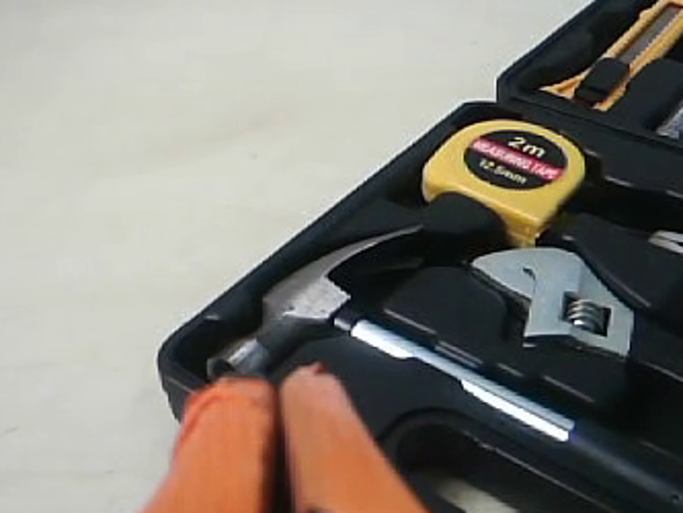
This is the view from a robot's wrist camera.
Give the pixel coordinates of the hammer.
(320, 310)

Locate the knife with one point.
(622, 56)

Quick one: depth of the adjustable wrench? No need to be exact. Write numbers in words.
Three hundred fifty-six millimetres.

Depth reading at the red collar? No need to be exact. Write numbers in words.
No red collar visible.

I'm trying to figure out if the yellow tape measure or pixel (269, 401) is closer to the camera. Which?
Pixel (269, 401).

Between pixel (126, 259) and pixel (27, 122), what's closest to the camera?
Pixel (126, 259).

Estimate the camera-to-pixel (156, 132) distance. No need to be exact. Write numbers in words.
Five hundred twenty-three millimetres.

